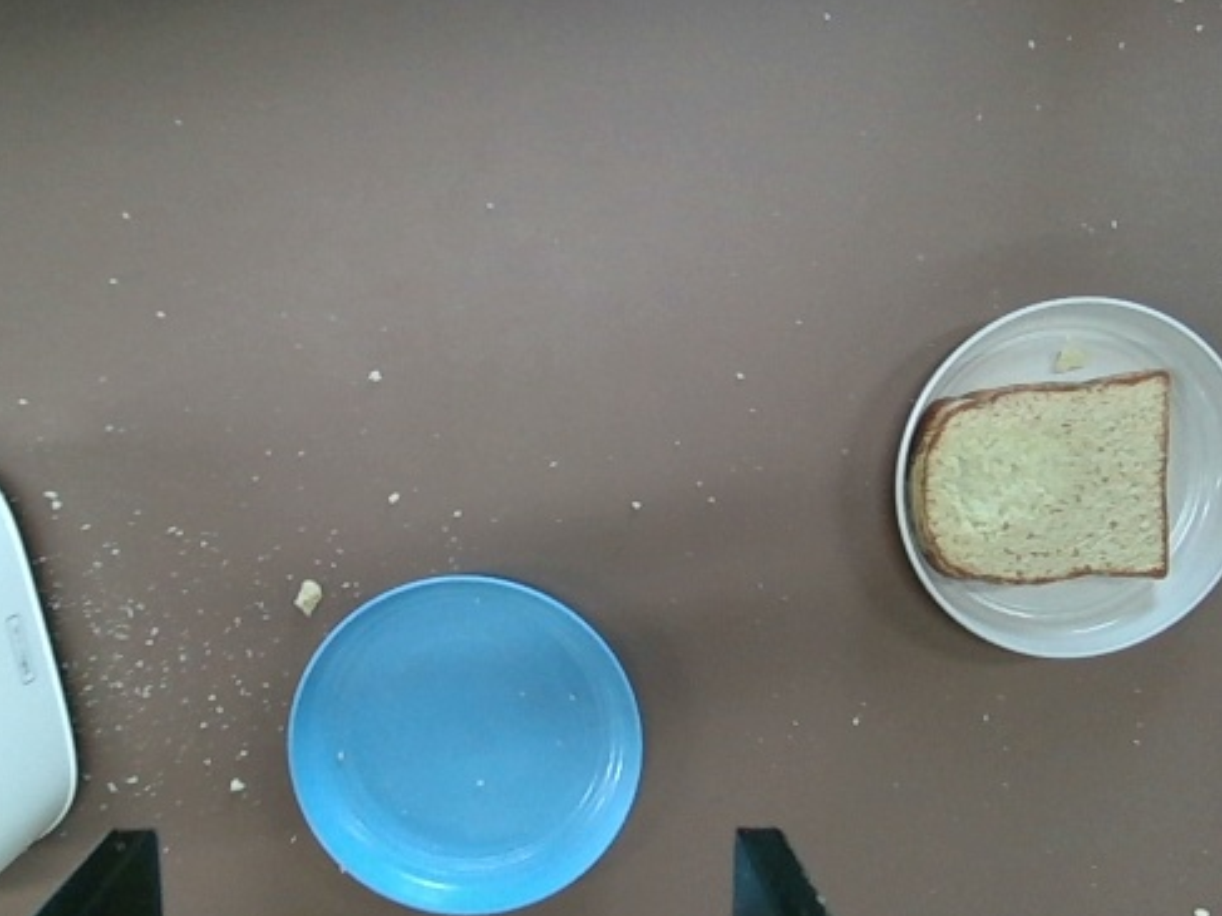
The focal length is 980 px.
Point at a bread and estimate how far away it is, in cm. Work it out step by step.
Pixel: (1037, 478)
Edge pixels: (909, 489), (1165, 473)
Size in the image = sqrt((1165 - 909)^2 + (489 - 473)^2) = 256 px
Actual size ≈ 13.9 cm
Depth = focal length * actual size / size in the image = 980 * 13.9 / 256 = 53.2 cm
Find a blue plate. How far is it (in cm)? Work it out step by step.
Pixel: (467, 736)
Edge pixels: (289, 745), (641, 745)
Size in the image = 641 - 289 = 352 px
Actual size ≈ 19.6 cm
Depth = focal length * actual size / size in the image = 980 * 19.6 / 352 = 54.6 cm
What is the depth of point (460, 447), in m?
0.546
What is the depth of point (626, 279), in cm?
53.5
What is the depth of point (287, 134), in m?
0.528
